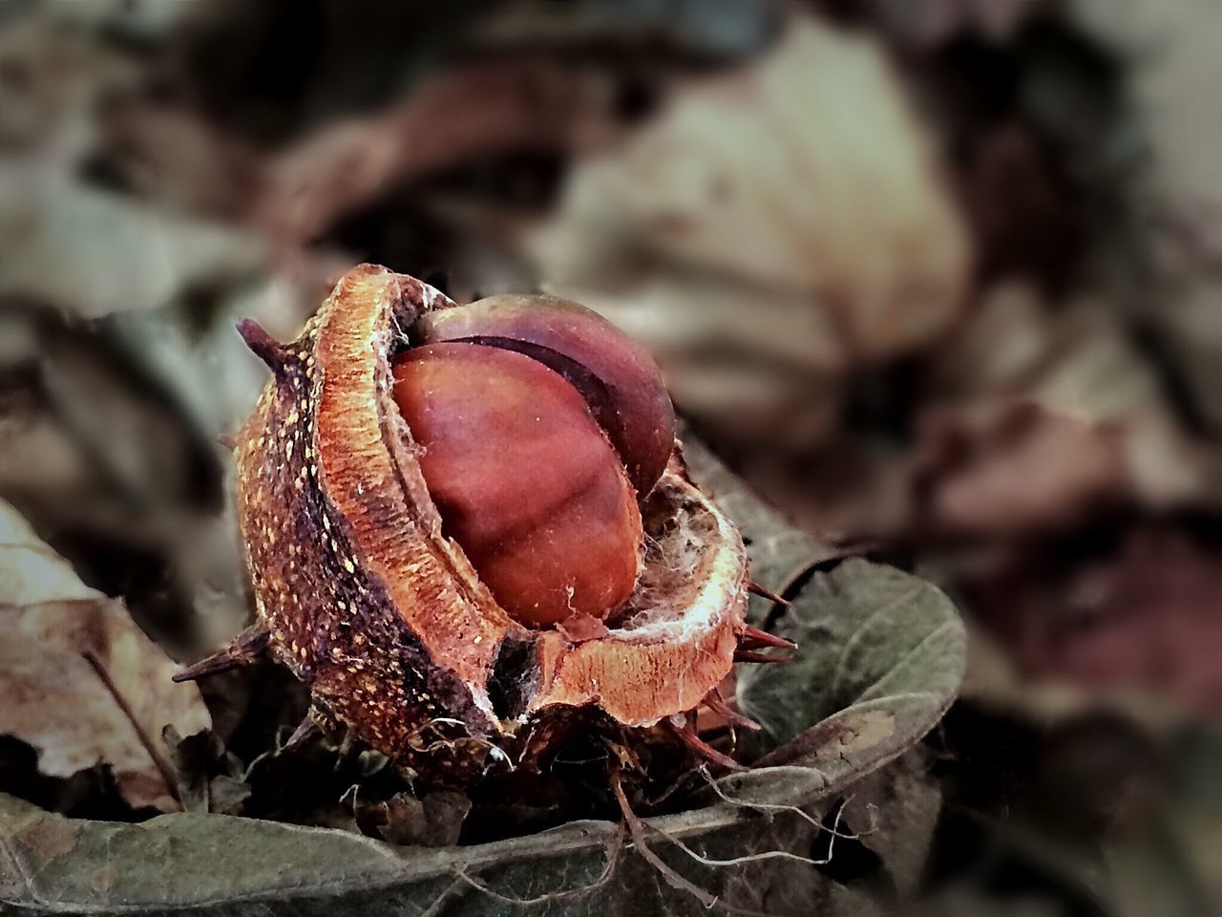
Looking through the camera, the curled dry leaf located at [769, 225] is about 0.216 m away.
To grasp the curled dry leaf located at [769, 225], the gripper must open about 0.051 m.
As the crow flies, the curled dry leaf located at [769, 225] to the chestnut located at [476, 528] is 0.091 m.
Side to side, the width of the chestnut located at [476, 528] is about 0.041 m.
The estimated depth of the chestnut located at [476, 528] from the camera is 0.139 m.
